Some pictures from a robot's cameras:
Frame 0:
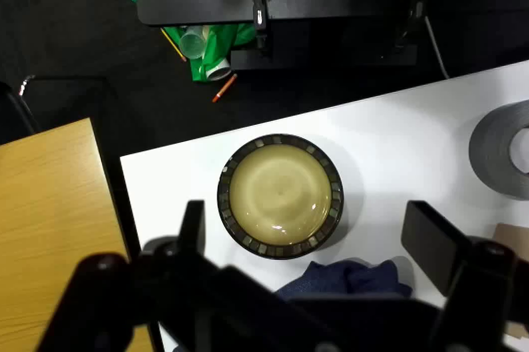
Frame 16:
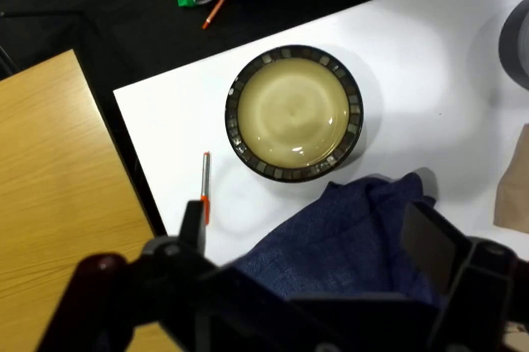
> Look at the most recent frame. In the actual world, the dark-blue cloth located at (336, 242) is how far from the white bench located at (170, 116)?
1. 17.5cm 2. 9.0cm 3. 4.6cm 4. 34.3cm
4.
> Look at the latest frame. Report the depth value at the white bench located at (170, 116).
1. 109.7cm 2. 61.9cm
2.
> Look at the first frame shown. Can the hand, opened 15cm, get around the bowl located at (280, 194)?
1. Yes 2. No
2.
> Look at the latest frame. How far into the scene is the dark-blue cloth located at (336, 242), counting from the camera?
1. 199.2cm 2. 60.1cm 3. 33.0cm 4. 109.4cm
2.
